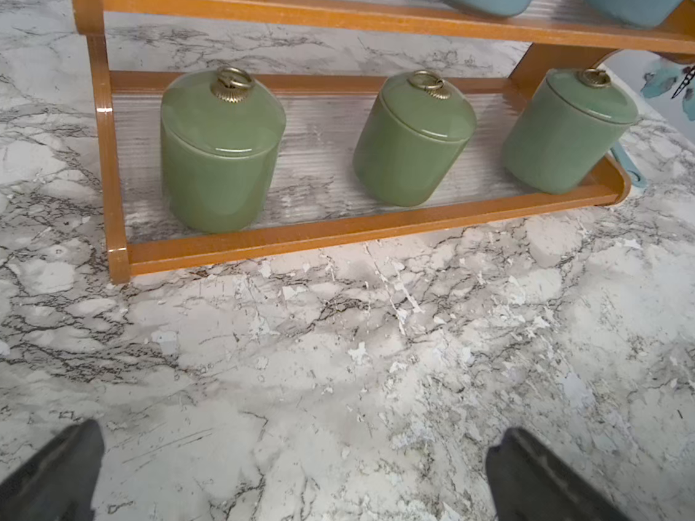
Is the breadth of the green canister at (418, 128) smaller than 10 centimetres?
yes
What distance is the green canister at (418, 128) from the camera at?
around 28.5 centimetres
